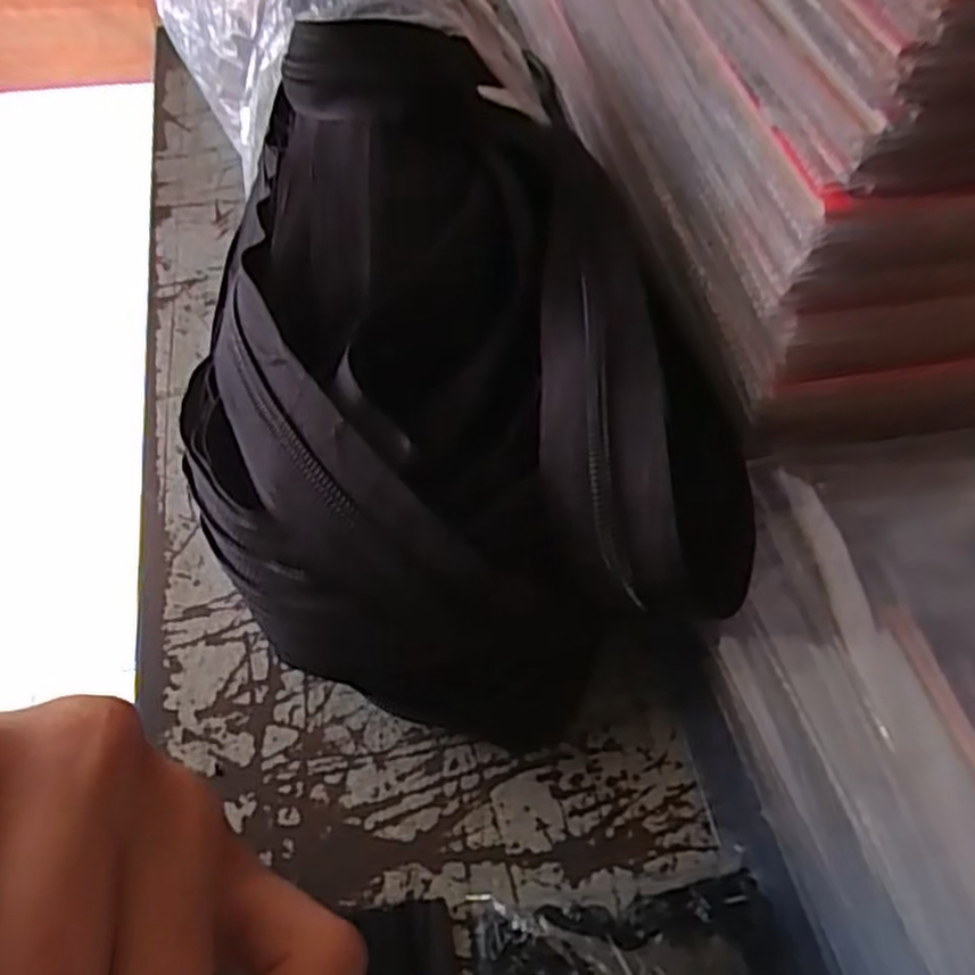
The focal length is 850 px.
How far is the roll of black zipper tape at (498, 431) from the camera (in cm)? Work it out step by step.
Opposite edges: (466, 40), (466, 738)
Actual size ≈ 23.6 cm
Apparent size = 738 - 40 = 698 px
Distance = focal length · actual size / apparent size = 850 · 23.6 / 698 = 28.7 cm
